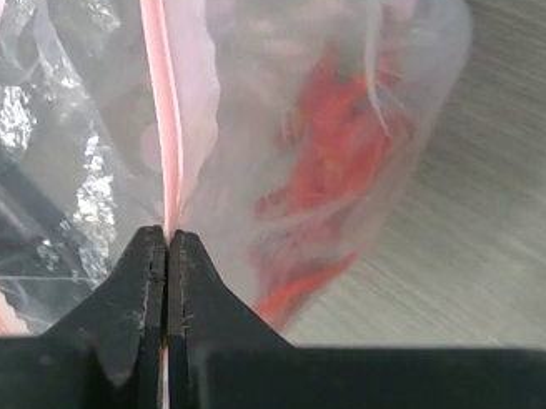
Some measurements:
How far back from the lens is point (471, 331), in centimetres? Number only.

41.4

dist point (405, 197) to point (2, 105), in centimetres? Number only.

28.5

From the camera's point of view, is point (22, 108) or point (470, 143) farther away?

point (470, 143)

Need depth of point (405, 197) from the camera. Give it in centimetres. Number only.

43.5

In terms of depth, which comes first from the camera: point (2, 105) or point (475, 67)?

point (2, 105)

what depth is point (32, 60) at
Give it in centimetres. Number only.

21.1

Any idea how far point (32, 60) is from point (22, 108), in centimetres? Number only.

1.7

